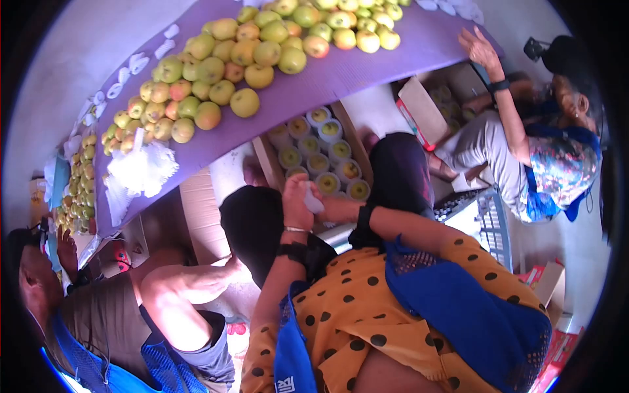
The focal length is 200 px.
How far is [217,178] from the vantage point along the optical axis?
86.8 cm

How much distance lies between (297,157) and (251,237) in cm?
40.2

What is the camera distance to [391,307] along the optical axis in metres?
0.181

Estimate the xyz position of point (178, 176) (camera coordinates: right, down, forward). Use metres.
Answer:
(-0.330, -0.047, 0.434)

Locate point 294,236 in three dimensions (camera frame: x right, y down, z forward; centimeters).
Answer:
(-2.7, 8.3, 39.0)

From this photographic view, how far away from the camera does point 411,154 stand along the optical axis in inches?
14.83

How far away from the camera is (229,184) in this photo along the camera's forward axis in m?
0.879

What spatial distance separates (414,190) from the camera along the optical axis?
1.192ft

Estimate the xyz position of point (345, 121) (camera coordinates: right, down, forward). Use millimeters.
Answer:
(119, -237, 611)

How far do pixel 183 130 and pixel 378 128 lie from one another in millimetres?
762

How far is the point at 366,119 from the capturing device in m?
0.838

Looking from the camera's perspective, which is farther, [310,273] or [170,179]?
[170,179]

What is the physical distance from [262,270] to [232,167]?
587 millimetres

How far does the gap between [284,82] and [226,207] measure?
1.050 ft

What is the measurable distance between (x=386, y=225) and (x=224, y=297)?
84.9 cm

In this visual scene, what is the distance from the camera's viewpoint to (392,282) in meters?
0.217

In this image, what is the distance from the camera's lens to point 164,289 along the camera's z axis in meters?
0.308

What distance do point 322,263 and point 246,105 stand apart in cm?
36.3

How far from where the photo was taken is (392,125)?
32.58 inches
